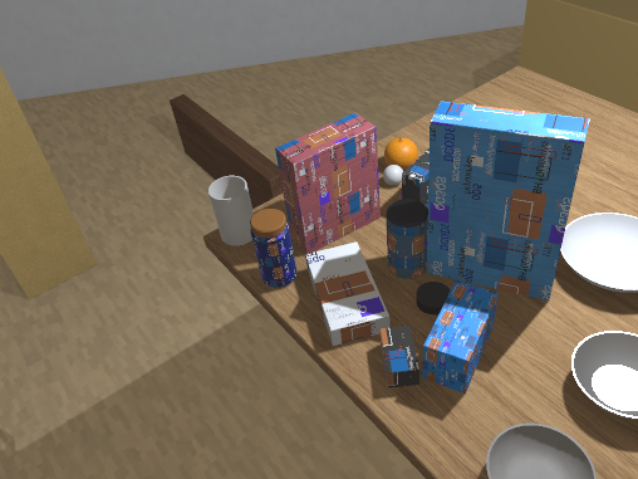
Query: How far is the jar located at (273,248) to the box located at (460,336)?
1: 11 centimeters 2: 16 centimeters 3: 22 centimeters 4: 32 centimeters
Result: 4
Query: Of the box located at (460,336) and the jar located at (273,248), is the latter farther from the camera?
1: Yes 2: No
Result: 1
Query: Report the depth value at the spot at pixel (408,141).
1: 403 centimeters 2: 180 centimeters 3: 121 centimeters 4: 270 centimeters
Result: 3
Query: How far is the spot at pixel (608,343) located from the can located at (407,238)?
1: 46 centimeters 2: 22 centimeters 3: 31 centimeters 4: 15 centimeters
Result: 3
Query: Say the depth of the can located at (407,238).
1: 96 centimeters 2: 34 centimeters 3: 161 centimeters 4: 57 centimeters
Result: 1
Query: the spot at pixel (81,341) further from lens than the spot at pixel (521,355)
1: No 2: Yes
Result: 2
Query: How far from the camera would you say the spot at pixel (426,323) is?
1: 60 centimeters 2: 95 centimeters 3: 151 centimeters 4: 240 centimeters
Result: 2
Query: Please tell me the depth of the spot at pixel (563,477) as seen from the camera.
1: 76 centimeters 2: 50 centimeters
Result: 1
